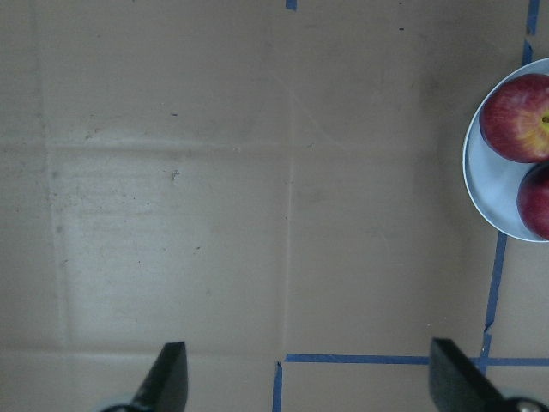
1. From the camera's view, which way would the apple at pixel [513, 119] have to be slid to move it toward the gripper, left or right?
Left
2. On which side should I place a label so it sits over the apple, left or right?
Right
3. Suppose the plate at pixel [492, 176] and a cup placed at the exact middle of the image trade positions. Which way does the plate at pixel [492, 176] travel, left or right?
Left
